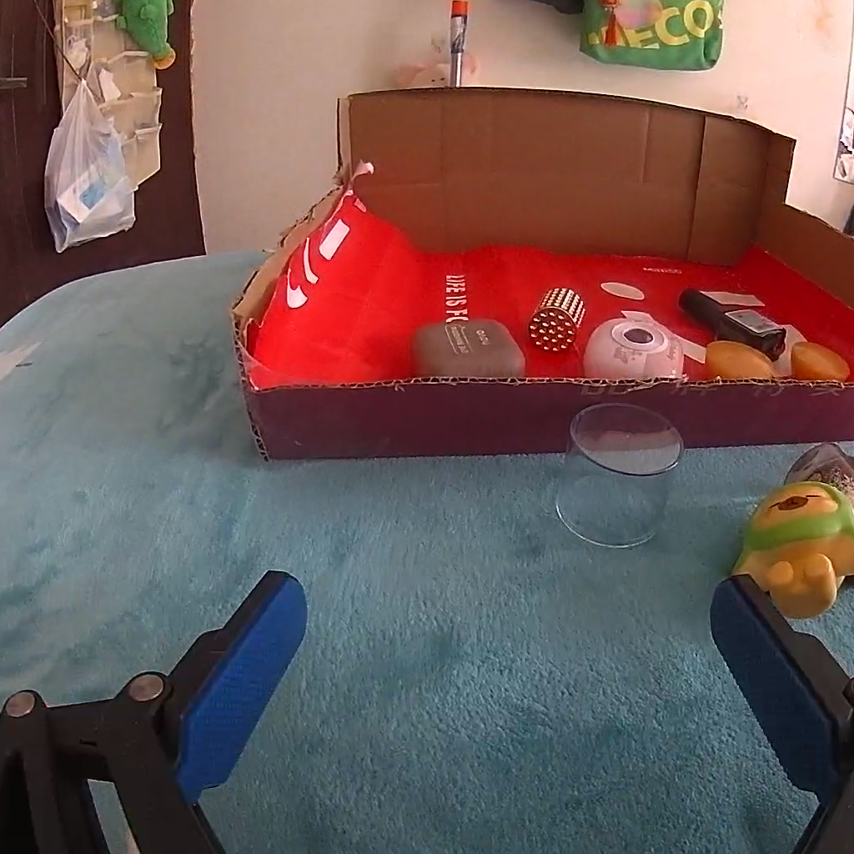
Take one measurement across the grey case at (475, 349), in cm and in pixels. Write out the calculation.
Actual size ≈ 4.8 cm
Edge pixels: (412, 349), (519, 349)
Size in pixels = 519 - 412 = 107 px
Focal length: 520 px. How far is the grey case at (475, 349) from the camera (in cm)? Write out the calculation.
Depth = focal length * actual size / size in pixels = 520 * 4.8 / 107 = 23.3 cm
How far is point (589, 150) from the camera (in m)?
0.36
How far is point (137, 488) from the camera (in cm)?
17.0
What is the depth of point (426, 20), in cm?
89.8
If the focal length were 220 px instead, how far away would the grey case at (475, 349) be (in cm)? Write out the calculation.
Depth = focal length * actual size / size in pixels = 220 * 4.8 / 107 = 9.9 cm
